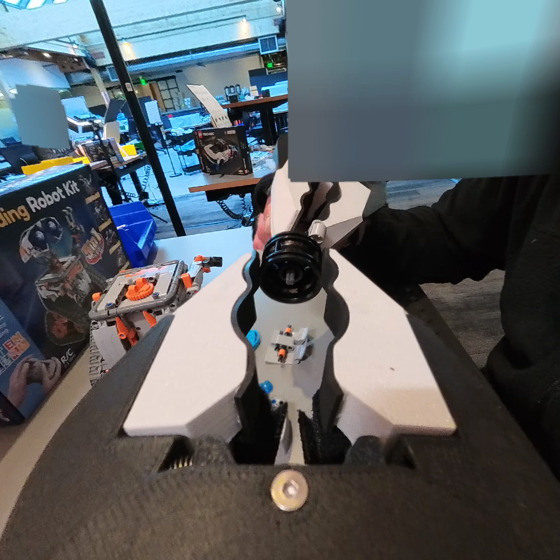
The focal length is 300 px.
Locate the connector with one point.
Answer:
[318, 230]

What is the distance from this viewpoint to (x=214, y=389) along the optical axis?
0.231 feet

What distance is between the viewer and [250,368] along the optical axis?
2.97 inches

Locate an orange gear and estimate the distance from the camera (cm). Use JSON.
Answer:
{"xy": [140, 291], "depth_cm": 33.3}

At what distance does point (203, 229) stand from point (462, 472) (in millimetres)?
3194

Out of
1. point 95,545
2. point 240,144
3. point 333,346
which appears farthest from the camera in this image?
point 240,144

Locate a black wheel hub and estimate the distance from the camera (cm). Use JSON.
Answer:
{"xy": [289, 274], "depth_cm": 13.8}

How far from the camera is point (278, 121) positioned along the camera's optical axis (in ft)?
16.503

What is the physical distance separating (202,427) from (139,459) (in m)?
0.012

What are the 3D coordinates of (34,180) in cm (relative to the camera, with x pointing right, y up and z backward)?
(-31.9, 13.1, -40.5)

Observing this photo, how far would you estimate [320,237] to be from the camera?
6.29 inches

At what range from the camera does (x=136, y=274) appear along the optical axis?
0.370m

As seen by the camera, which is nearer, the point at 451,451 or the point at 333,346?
the point at 451,451

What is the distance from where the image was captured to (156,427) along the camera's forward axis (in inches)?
2.49

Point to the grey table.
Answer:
[206,247]

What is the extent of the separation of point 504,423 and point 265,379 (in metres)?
0.303

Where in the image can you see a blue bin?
(133, 235)

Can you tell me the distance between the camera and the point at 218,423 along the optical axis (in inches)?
2.64

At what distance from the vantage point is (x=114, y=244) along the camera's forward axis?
0.554 meters

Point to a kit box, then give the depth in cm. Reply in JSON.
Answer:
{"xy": [25, 274], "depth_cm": 36.9}

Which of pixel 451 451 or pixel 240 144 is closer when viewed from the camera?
pixel 451 451

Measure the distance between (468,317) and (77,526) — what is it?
5.534 feet

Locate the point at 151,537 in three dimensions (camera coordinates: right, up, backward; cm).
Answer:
(-1.9, -3.8, -4.5)
